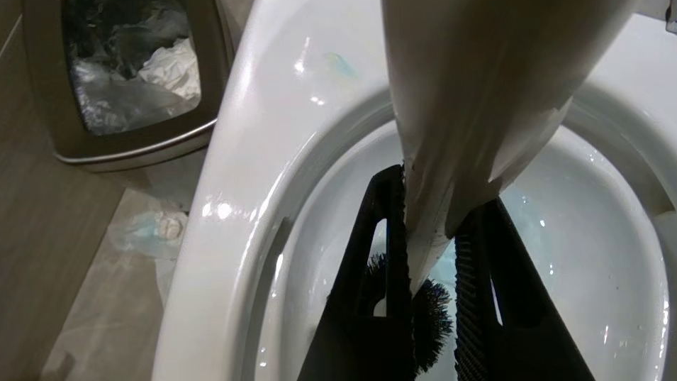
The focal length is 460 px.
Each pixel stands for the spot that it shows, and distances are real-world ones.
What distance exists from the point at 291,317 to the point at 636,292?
26.1 centimetres

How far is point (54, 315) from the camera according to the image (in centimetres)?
66.6

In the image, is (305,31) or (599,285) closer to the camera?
(305,31)

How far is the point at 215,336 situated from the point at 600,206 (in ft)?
0.967

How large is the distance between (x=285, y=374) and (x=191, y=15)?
1.102 feet

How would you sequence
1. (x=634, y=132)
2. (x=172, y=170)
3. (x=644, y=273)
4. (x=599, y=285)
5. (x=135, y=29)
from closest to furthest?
(x=634, y=132), (x=644, y=273), (x=599, y=285), (x=172, y=170), (x=135, y=29)

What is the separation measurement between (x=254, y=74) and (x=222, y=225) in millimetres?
95

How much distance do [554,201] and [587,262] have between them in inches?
2.25

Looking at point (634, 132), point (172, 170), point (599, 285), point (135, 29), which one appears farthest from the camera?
point (135, 29)

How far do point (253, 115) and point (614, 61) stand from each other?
0.749 ft

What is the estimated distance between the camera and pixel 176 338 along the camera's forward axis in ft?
0.863

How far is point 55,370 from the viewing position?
2.209ft

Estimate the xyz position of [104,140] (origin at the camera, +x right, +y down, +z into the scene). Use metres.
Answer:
(-0.207, -0.044, 0.428)

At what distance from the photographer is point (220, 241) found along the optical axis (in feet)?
0.898

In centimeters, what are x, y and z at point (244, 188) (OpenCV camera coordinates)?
(-5.6, -0.1, 27.9)

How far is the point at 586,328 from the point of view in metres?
0.349

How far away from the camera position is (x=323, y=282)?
37.1 cm

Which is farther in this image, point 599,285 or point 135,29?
point 135,29

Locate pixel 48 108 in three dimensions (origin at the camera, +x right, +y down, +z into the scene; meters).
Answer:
(-0.257, -0.072, 0.434)

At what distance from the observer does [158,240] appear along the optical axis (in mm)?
703

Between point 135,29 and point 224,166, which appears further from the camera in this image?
point 135,29

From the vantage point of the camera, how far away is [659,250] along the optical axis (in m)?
0.314

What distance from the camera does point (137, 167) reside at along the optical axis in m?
0.444
